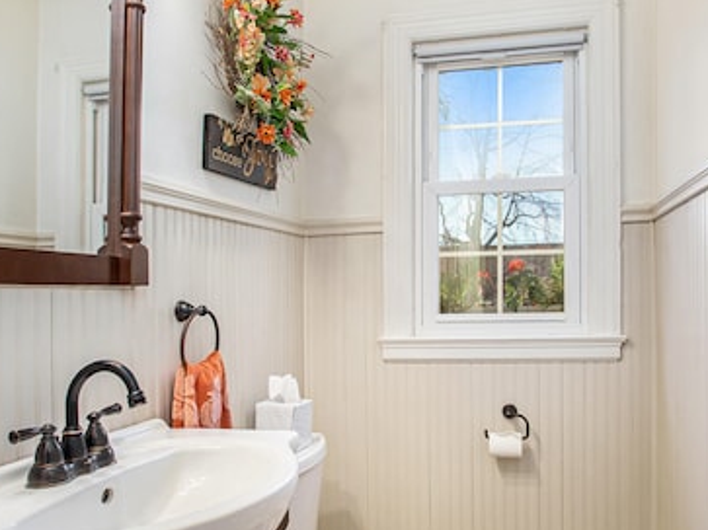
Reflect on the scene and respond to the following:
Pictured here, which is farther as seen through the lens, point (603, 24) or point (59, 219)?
point (603, 24)

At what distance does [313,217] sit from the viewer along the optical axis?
7.31 feet

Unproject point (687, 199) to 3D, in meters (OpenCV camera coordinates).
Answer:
(0.93, -0.18, 1.48)

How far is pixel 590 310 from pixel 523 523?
0.80 metres

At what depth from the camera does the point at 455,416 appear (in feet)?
6.59

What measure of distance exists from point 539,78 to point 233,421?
164 centimetres

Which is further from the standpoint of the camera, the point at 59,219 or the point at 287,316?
the point at 287,316

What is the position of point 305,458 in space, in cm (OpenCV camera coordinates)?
(-13, 53, 153)

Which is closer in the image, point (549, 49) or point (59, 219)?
point (59, 219)

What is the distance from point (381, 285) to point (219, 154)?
79cm

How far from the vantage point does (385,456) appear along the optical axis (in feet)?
6.87

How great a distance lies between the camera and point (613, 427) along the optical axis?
1856 millimetres

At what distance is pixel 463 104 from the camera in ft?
7.17

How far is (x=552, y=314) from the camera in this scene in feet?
6.56

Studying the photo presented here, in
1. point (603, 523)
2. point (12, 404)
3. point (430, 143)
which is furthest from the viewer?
point (430, 143)

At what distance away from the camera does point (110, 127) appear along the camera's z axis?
1262 millimetres

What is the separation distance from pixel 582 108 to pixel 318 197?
1045 mm

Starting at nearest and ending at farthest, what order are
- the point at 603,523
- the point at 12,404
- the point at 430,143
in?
the point at 12,404 < the point at 603,523 < the point at 430,143

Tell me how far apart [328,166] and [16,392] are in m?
1.42

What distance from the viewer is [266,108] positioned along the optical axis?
1729 mm

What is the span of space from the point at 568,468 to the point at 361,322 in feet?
3.02

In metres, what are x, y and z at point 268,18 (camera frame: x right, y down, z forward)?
(-0.24, -0.73, 1.72)

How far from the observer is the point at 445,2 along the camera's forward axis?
2.10 m
